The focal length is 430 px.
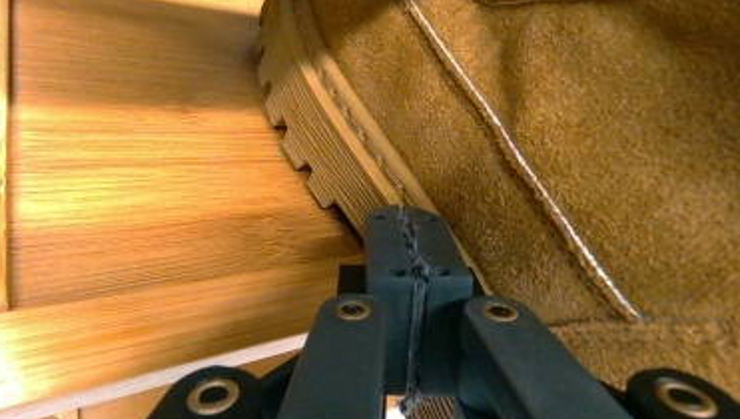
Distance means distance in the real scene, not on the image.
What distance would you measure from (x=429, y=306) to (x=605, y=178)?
1.94 inches

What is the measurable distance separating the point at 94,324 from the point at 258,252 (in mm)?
43

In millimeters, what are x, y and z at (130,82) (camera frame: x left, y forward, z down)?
(81, 145, -43)

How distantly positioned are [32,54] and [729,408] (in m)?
0.186

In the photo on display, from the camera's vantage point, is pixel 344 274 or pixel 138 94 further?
pixel 138 94

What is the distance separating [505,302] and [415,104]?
6.9 centimetres

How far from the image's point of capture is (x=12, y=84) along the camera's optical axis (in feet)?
0.409

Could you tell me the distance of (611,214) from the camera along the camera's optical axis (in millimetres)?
93

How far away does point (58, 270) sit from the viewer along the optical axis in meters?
0.096

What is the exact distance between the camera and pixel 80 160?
118mm

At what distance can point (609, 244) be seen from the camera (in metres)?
0.093

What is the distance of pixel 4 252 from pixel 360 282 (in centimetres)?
7.8

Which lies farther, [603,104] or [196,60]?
[196,60]

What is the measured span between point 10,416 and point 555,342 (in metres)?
0.095

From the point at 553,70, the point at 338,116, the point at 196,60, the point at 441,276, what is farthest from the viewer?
the point at 196,60

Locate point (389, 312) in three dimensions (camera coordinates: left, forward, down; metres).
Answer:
(-0.004, 0.080, 0.019)

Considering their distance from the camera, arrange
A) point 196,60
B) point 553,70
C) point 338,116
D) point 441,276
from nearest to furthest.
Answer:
point 441,276, point 553,70, point 338,116, point 196,60

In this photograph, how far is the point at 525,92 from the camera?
107mm

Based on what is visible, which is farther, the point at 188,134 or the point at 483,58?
the point at 188,134

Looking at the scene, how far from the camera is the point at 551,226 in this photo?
10.1 cm

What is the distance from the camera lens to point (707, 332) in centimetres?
7.2

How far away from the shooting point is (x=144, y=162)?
12.6 cm

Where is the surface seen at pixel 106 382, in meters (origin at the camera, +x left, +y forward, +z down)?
(0.051, 0.082, 0.034)
